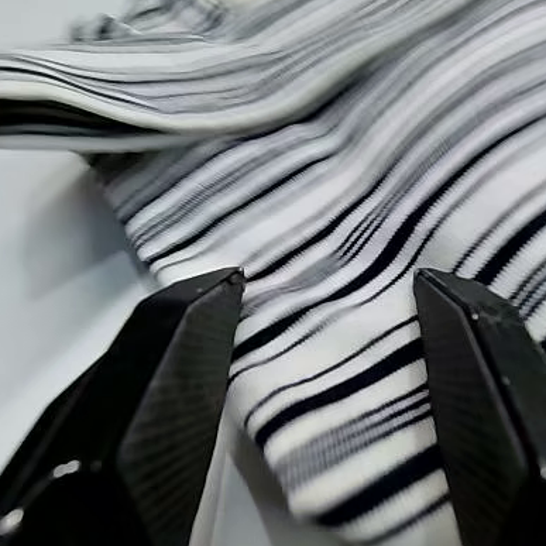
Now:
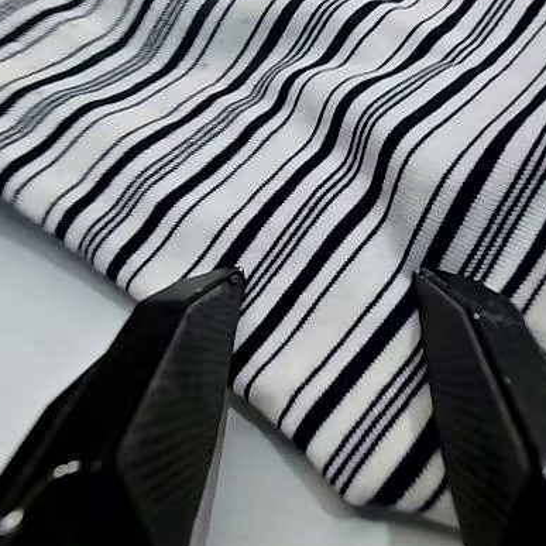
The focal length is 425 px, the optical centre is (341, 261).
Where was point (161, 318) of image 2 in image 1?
on the gripper
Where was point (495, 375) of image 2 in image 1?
on the gripper
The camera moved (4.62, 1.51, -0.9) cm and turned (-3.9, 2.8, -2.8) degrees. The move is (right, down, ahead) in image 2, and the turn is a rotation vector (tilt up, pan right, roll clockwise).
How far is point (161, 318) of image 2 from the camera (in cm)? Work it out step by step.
Match in image 1: it moves with the camera, so can't triangulate
Depth: about 6.9 cm
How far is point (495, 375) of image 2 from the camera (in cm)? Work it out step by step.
Match in image 1: it moves with the camera, so can't triangulate
Depth: about 6.0 cm
